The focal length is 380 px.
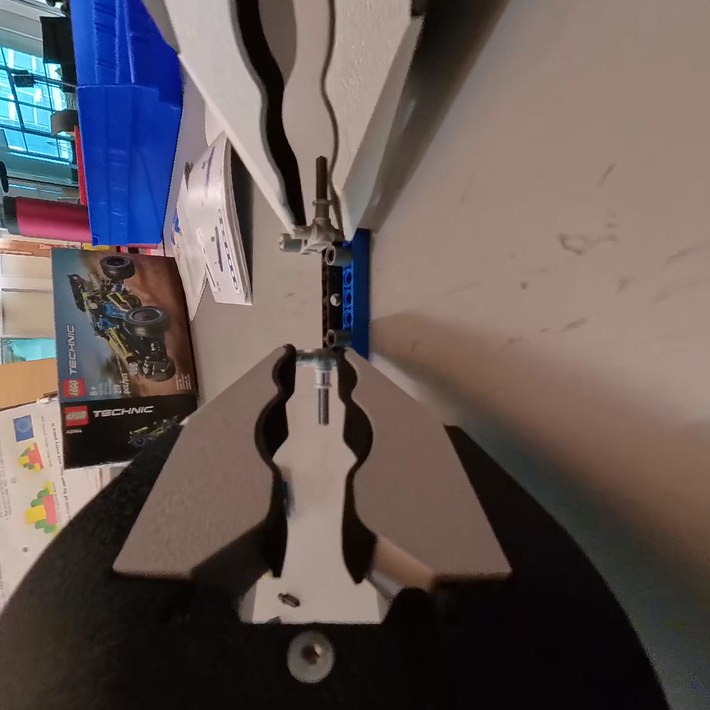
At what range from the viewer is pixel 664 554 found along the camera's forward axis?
81 mm

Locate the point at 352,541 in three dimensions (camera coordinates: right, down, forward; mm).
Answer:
(-1, 38, 74)

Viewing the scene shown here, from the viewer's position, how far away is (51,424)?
0.448 meters

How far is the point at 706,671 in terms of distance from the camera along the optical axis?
75 mm

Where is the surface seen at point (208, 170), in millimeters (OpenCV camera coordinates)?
(-109, -131, 282)

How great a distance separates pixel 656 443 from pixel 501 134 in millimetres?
84

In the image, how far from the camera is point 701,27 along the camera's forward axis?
8.1 centimetres

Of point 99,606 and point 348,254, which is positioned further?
point 348,254

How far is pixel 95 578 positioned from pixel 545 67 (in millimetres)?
142

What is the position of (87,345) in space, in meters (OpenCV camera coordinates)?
(-0.299, -0.009, 0.395)

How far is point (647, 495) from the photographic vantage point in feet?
0.274

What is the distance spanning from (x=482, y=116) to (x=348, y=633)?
0.128 metres

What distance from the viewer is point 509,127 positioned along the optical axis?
0.111 m

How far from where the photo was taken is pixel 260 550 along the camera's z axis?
6.5cm

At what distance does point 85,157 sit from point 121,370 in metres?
0.270

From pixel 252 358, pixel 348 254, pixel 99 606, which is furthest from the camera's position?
pixel 252 358

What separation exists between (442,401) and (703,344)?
0.064 metres

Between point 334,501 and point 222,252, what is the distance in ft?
0.671

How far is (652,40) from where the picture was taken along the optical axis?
3.41 inches

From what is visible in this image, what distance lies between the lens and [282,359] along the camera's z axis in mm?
121

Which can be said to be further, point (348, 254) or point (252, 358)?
point (252, 358)

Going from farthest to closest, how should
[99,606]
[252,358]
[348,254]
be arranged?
[252,358], [348,254], [99,606]
